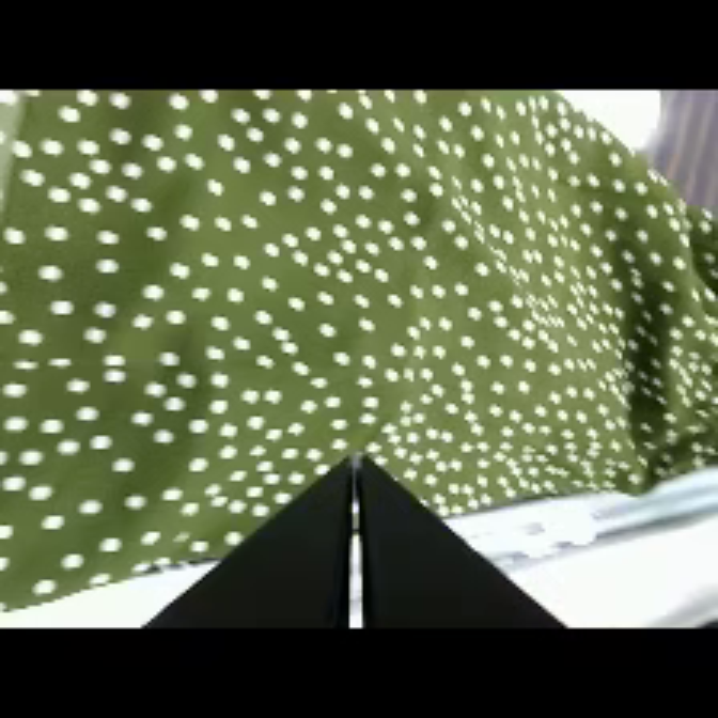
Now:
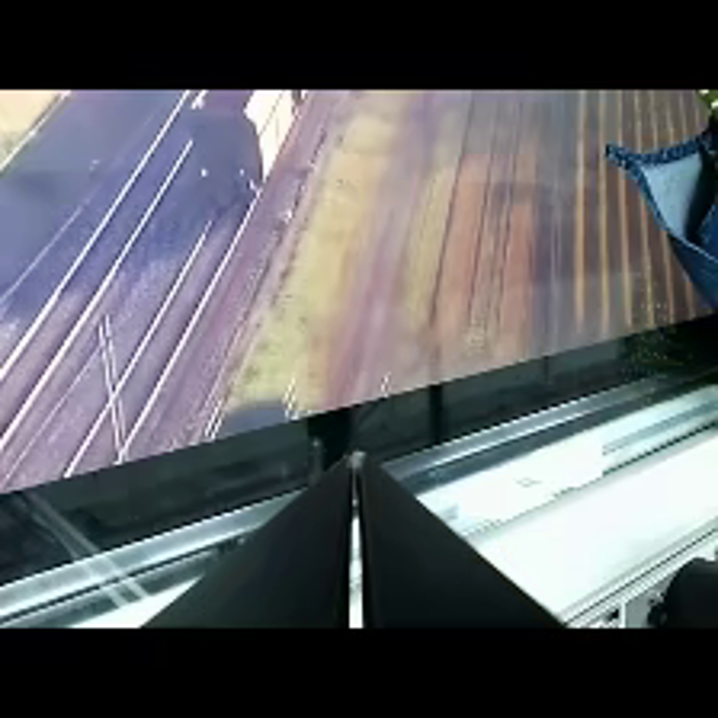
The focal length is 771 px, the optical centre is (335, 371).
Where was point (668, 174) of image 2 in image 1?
out of view
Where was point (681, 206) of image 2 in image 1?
out of view
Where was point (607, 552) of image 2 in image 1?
[644, 601]
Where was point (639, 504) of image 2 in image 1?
[679, 562]
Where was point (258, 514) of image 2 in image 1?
hidden
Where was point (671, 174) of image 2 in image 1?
out of view
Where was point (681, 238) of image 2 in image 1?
out of view
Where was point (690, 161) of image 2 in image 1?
out of view
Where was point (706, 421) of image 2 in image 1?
out of view
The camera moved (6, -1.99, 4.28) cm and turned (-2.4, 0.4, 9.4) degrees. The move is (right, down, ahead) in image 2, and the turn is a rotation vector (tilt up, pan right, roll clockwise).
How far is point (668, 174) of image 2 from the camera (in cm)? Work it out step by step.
Match in image 1: out of view, so can't triangulate
Depth ~ 53.8 cm
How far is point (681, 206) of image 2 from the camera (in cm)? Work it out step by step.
Match in image 1: out of view, so can't triangulate
Depth ~ 55.3 cm
